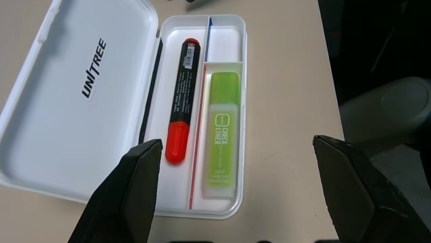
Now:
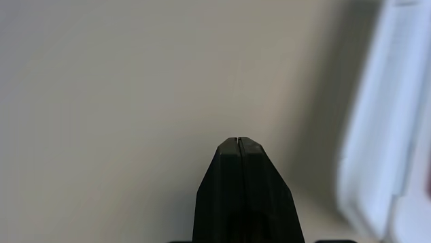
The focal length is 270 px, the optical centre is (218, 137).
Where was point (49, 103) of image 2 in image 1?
out of view
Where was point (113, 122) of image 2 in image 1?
out of view
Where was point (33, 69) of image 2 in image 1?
out of view
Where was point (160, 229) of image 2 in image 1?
out of view
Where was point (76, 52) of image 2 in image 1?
out of view
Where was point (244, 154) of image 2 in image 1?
on the gripper
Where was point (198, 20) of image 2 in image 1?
out of view
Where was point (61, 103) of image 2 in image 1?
out of view
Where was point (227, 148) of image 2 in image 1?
on the gripper
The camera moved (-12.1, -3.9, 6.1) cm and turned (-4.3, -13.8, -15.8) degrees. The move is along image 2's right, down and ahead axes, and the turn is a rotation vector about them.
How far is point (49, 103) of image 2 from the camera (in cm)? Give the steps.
In image 1: out of view, so can't triangulate
Depth ≈ 24.0 cm
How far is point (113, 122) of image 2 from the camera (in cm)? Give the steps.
In image 1: out of view, so can't triangulate
Depth ≈ 22.1 cm
